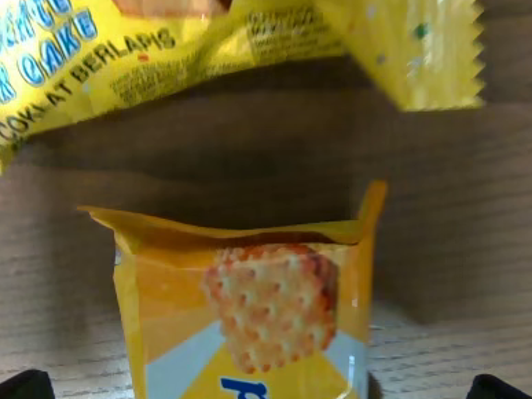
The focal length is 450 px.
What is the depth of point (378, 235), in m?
0.11
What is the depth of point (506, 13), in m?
0.10
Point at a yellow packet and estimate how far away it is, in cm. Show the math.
Position in the image: (245, 300)
Edges: (127, 351), (367, 329)
Apparent span = √((367 − 127)² + (351 − 329)²) = 241 px
Physical span ≈ 4.9 cm
Depth = focal length × physical span ÷ apparent span = 450 × 4.9 ÷ 241 = 9.1 cm
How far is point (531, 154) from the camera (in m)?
0.11
